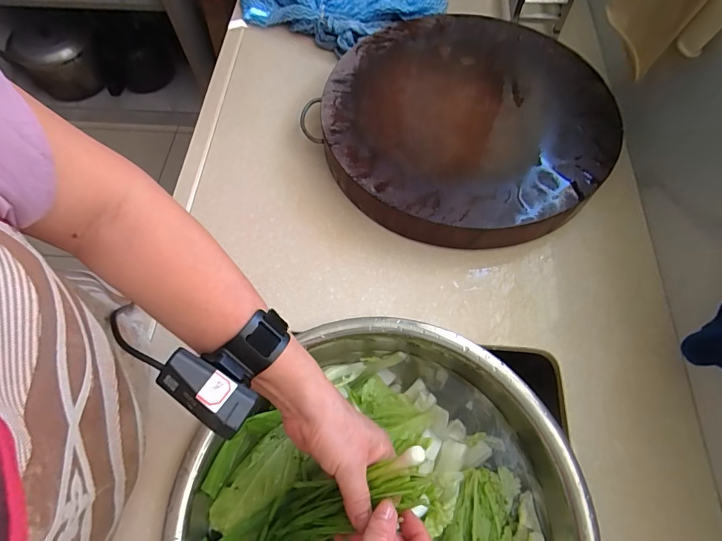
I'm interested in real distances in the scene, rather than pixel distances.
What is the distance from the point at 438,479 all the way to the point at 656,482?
0.653 feet

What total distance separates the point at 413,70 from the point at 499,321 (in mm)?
351

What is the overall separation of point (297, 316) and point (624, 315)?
0.361 metres

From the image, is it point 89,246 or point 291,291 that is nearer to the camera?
point 89,246

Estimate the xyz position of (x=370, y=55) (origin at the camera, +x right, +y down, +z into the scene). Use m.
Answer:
(0.013, -0.293, 0.536)

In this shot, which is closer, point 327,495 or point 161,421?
point 327,495

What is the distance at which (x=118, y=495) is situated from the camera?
0.250 meters

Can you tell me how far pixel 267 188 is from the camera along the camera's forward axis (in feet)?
1.639

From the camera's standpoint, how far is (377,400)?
0.423 meters

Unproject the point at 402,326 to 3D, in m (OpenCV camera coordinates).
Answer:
(0.045, 0.060, 0.415)

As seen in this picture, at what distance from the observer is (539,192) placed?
0.445 metres

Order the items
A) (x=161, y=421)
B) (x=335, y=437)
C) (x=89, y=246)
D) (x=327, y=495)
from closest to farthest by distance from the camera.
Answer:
(x=89, y=246)
(x=335, y=437)
(x=327, y=495)
(x=161, y=421)

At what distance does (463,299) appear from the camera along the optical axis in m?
0.438

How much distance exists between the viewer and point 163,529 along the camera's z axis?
1.118 ft

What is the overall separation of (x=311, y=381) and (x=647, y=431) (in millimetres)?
333

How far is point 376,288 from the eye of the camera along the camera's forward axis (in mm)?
444

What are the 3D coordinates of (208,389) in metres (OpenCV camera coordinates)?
(-0.107, 0.084, 0.273)

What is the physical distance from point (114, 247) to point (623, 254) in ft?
1.690

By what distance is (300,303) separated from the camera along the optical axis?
438 millimetres

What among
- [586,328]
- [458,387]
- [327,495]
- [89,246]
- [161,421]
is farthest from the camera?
[458,387]

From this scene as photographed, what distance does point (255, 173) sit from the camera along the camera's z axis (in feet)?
1.674

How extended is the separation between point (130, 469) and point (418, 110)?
47.3cm
